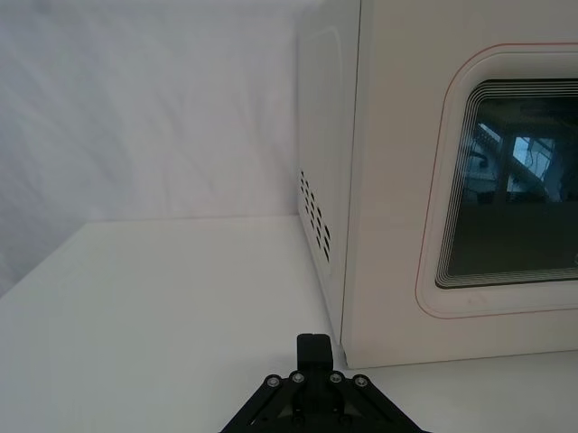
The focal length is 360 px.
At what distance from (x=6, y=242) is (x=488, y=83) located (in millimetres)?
615

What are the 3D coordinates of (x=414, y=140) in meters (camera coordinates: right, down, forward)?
(0.060, -0.038, 0.176)

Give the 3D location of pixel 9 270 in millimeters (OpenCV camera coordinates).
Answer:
(-420, 80, 527)

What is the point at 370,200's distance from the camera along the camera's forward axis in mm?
189

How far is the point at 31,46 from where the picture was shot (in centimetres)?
41.1

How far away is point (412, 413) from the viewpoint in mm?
218

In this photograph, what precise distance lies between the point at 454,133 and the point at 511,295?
121mm

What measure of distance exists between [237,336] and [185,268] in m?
0.127

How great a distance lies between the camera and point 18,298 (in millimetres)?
344

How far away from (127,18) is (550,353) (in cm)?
51.9

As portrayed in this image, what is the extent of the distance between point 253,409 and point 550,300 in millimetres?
210

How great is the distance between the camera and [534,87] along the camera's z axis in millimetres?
175

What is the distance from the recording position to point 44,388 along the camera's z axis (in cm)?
25.0

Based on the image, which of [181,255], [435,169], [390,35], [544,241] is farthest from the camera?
[181,255]

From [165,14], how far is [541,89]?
39.1 cm

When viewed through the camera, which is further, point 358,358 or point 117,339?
point 117,339

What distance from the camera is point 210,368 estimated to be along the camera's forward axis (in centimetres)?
26.7

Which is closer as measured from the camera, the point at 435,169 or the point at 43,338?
the point at 435,169

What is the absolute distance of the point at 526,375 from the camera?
0.792 feet

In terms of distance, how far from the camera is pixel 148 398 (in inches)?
9.58

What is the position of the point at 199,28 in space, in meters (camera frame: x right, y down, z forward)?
(-0.108, -0.220, 0.415)

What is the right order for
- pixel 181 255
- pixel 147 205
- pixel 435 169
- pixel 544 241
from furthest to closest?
pixel 147 205 > pixel 181 255 > pixel 544 241 > pixel 435 169

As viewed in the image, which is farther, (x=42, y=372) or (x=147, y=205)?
(x=147, y=205)
